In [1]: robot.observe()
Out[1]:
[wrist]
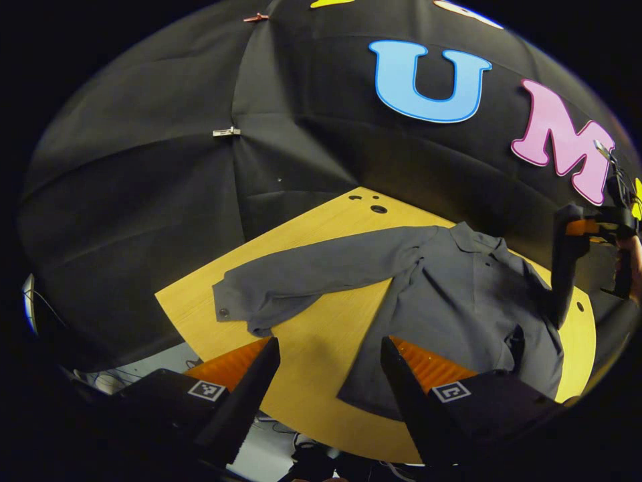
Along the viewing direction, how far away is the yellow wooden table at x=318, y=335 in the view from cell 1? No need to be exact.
27 cm

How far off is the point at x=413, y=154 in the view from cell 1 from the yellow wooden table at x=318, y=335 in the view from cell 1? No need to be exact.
58 cm

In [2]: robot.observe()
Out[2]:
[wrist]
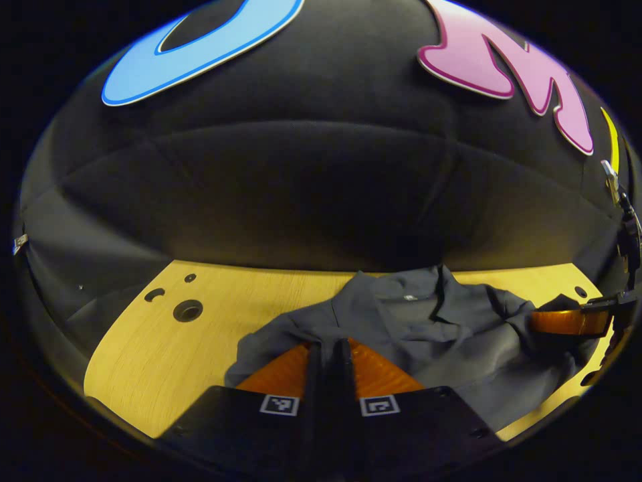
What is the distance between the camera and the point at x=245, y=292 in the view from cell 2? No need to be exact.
31 cm

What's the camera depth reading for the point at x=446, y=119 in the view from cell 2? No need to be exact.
15 cm

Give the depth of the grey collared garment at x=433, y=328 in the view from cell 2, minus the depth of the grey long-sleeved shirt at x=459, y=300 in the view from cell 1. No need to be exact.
-11 cm

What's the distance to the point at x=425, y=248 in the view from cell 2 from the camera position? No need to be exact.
28 cm

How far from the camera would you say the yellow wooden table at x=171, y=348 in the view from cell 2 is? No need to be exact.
20 cm

